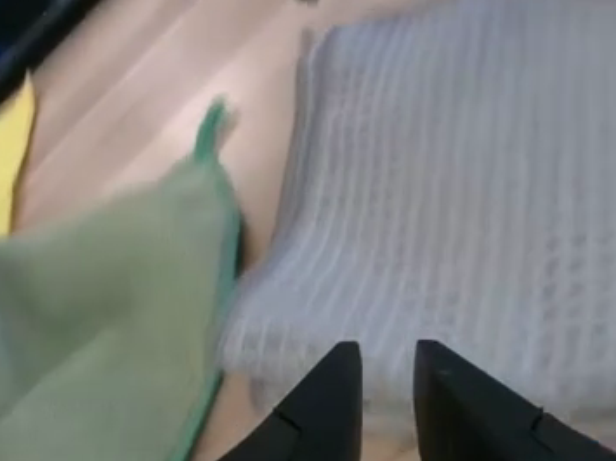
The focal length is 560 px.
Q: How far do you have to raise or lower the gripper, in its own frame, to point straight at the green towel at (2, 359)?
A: It's 59 mm down.
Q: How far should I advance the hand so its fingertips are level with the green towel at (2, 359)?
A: Something like 110 mm.
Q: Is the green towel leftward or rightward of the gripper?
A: Should be left.
